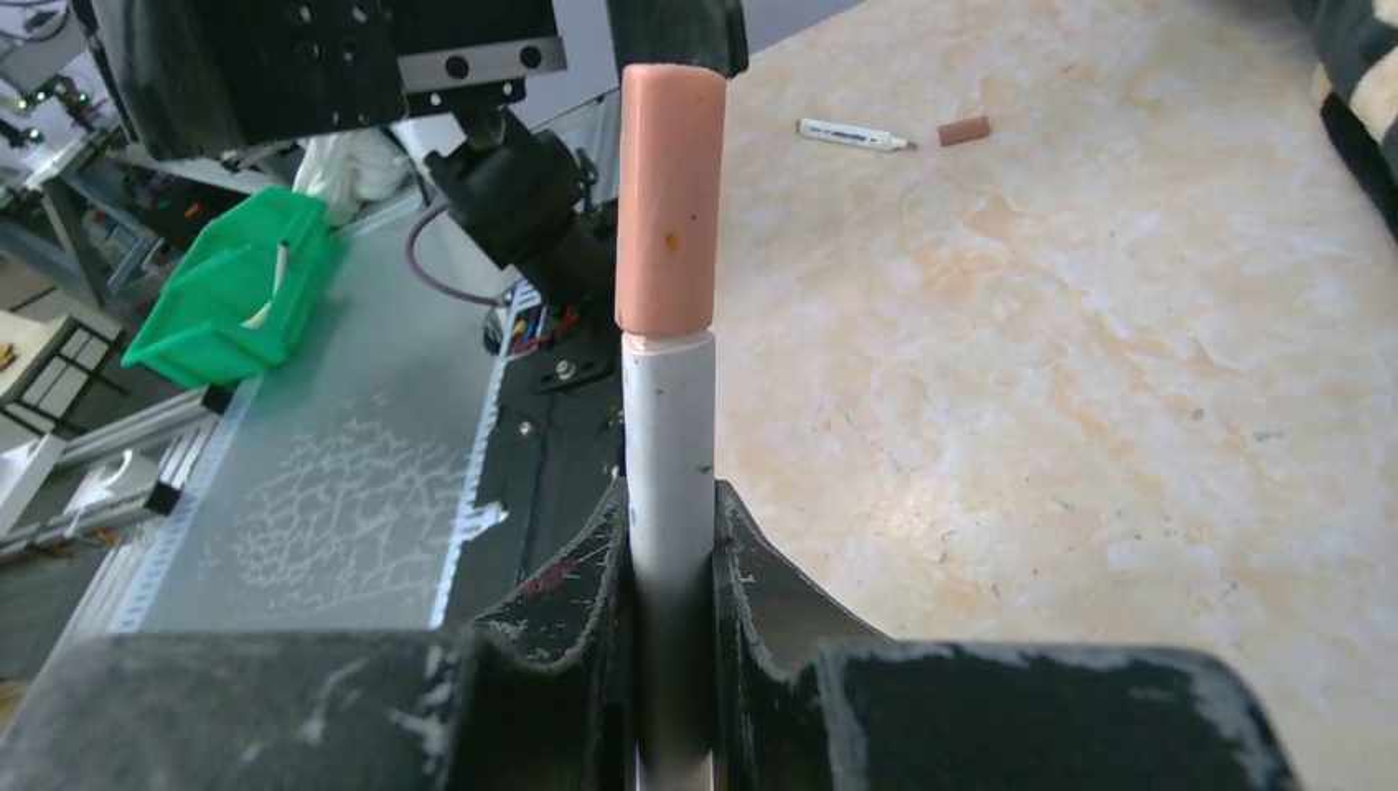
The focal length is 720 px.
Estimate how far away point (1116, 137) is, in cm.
41.3
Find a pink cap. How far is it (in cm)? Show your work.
Location: (671, 94)
Endpoints: (667, 335), (674, 67)
Apparent span = √((674 − 667)² + (335 − 67)²) = 268 px
Physical span ≈ 3.1 cm
Distance from the camera = focal length × physical span / apparent span = 720 × 3.1 / 268 = 8.3 cm
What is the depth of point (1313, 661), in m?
0.244
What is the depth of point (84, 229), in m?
3.131
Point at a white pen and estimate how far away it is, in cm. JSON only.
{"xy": [823, 131], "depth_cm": 54.1}
